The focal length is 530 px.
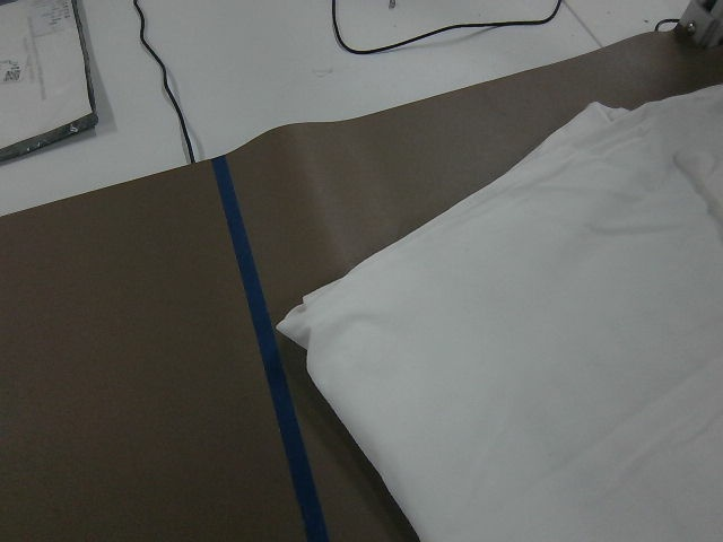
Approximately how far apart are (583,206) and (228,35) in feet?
1.461

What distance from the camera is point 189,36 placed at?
59.0cm

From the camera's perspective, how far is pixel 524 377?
0.929ft

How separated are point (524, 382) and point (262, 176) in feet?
0.696

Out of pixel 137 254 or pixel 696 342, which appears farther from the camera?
pixel 137 254

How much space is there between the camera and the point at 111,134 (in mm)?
520

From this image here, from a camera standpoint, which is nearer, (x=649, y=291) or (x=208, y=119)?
(x=649, y=291)

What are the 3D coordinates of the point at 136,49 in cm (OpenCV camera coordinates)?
(-25.1, -25.0, 58.3)

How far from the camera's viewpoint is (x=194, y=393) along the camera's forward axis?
288mm

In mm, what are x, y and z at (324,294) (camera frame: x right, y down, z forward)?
(-22, 12, 309)

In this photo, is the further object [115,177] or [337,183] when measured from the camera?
[115,177]

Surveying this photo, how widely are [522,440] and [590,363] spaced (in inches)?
2.33

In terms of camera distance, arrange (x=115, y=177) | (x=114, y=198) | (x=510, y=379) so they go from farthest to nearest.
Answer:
(x=115, y=177) > (x=114, y=198) > (x=510, y=379)

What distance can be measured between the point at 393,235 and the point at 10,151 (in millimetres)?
414

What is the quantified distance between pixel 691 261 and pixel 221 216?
0.956 feet

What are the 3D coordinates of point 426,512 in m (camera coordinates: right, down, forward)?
(0.031, 0.115, 0.254)

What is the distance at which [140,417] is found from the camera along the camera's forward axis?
0.928 feet

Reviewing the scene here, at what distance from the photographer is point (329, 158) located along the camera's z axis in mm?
362

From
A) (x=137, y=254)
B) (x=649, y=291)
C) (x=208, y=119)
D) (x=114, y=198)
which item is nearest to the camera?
(x=649, y=291)

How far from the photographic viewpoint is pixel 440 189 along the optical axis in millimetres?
347

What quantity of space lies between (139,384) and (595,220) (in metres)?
0.289

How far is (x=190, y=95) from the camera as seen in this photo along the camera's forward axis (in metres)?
0.544

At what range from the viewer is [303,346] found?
29.4cm
